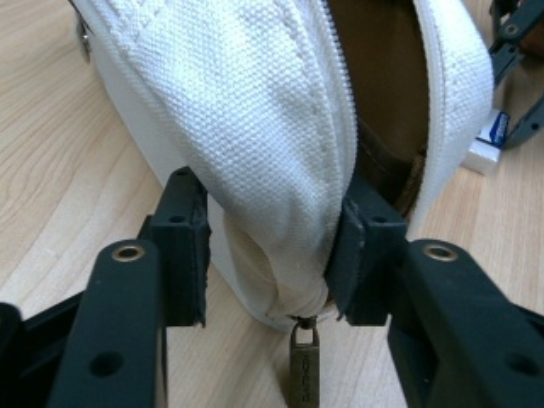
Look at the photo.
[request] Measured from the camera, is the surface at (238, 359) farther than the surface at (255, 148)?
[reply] Yes
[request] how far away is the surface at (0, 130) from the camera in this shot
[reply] Roughly 0.177 m
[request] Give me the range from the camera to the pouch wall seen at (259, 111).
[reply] Roughly 0.072 m
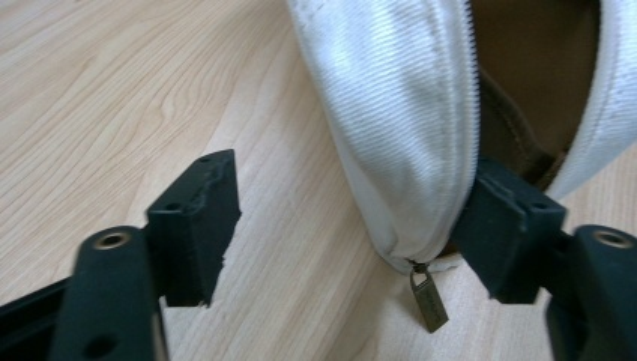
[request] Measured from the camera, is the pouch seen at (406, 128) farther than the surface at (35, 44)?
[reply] No
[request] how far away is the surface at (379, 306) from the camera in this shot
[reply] Roughly 0.136 m
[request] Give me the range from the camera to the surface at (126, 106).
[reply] Roughly 0.192 m
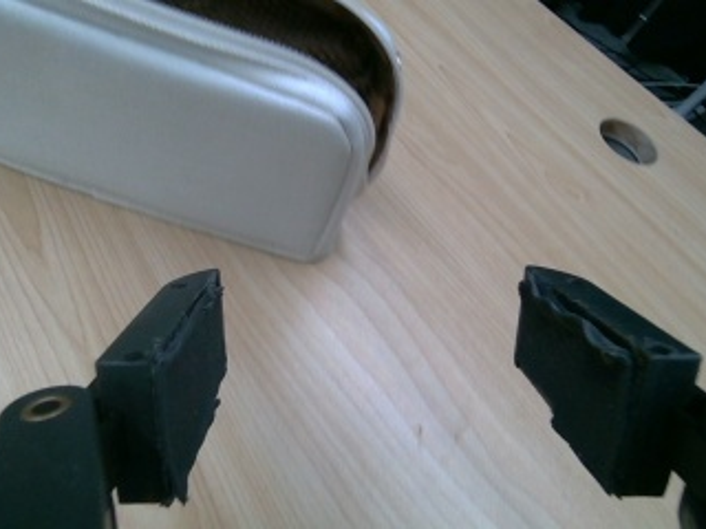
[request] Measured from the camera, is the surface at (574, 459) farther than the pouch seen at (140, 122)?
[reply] Yes
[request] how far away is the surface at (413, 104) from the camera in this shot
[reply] Roughly 0.331 m
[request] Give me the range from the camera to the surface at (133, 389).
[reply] Roughly 0.065 m
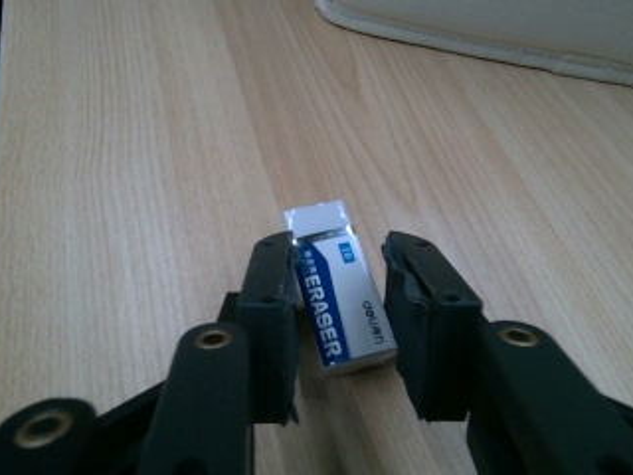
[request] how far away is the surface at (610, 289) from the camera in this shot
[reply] Roughly 0.118 m
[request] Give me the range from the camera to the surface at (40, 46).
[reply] Roughly 0.159 m
